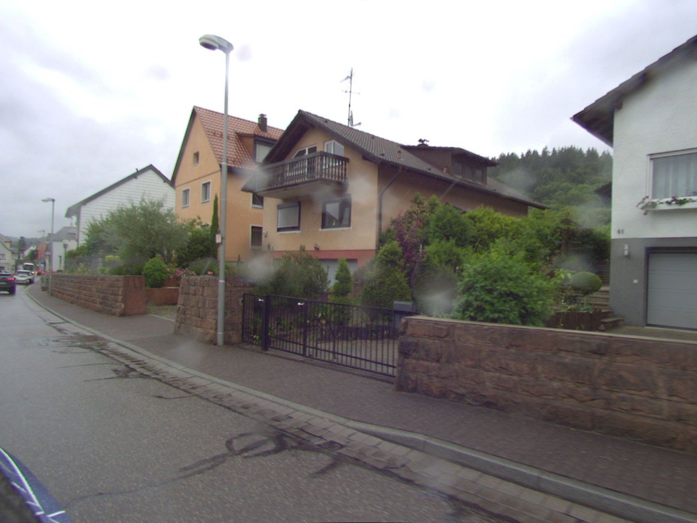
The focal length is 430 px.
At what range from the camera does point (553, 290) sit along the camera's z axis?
18.6 feet

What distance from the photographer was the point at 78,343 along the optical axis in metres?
9.80

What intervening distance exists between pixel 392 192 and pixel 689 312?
1059 centimetres

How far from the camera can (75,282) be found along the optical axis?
22473mm

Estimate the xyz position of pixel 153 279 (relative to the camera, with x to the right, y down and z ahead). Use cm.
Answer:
(-789, 69, 1790)

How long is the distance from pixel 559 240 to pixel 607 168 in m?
5.74

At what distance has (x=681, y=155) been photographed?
37.1ft

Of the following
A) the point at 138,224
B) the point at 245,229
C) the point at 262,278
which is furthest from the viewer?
the point at 245,229

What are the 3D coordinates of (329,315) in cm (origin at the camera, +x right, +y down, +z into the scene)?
(-47, 134, 1121)

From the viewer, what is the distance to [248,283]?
32.7 ft

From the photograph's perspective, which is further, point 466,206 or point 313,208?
point 313,208

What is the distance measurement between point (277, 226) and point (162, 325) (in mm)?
10079

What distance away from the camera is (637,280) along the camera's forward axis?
38.0 ft

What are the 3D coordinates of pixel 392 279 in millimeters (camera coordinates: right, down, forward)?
(1014, 393, 10042)

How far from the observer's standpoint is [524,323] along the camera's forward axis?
520cm

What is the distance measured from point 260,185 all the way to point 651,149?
615 inches

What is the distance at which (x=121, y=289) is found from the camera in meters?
15.3

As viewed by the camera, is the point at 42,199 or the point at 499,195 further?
the point at 42,199

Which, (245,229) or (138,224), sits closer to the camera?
(138,224)

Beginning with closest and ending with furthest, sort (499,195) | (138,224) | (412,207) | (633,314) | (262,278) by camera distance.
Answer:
1. (262,278)
2. (633,314)
3. (412,207)
4. (138,224)
5. (499,195)

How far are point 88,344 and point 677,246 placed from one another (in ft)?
48.1

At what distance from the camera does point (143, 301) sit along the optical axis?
1562 cm

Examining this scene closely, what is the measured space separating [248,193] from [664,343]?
25.0 m
